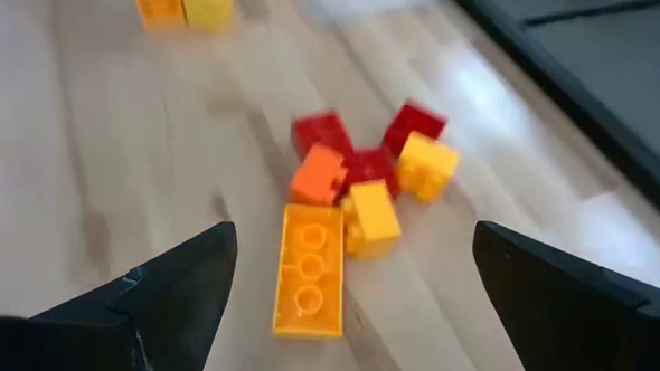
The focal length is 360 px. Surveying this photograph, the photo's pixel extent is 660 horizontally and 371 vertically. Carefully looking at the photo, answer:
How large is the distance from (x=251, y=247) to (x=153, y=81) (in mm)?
149

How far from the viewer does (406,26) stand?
333mm

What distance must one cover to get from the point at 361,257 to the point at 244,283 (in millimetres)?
65

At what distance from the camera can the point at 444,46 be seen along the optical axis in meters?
0.325

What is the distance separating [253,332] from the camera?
0.597ft

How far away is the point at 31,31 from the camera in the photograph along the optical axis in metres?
0.272

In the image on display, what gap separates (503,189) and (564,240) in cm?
4.8

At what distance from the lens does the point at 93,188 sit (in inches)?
8.32

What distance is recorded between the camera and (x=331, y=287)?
6.94 inches

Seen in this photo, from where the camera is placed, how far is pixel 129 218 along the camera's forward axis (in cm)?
20.4

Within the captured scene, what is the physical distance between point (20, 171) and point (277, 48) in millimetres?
193

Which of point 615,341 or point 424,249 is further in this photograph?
point 424,249

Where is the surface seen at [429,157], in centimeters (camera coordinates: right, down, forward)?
(5.8, -1.7, 21.4)

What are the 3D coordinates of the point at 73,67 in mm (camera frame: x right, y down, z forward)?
(-185, -85, 258)

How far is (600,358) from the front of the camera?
66mm

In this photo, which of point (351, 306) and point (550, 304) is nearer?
point (550, 304)

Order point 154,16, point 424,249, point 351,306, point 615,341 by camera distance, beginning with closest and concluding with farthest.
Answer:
1. point 615,341
2. point 351,306
3. point 424,249
4. point 154,16

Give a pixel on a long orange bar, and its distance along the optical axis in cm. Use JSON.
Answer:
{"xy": [308, 268], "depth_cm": 18.1}
